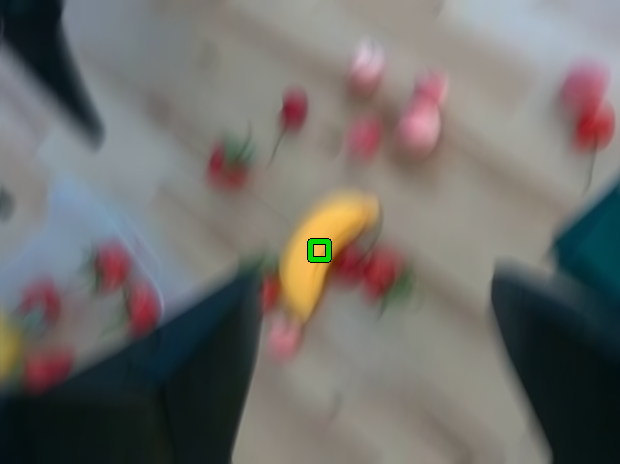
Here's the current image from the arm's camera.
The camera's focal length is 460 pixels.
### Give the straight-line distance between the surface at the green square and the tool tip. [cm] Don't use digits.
twenty-two centimetres

